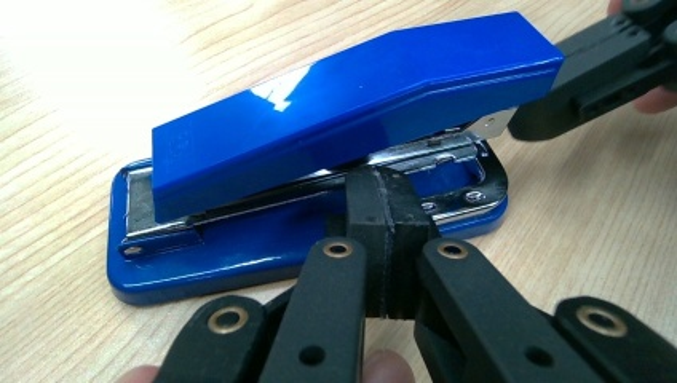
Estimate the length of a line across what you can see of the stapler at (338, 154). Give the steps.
Real size ~ 12.8 cm
Opposite edges: (110, 206), (512, 115)
Size in the image = sqrt((512 - 110)**2 + (206 - 115)**2) = 412 px
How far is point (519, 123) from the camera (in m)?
0.11
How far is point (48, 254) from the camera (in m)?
0.11
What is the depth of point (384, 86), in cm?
8.3
